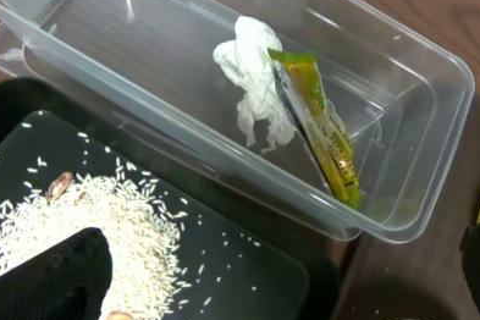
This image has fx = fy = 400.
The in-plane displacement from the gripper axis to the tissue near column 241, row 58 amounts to 0.033 m to the left and 0.029 m down.
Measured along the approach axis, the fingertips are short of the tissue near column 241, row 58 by 0.222 m.
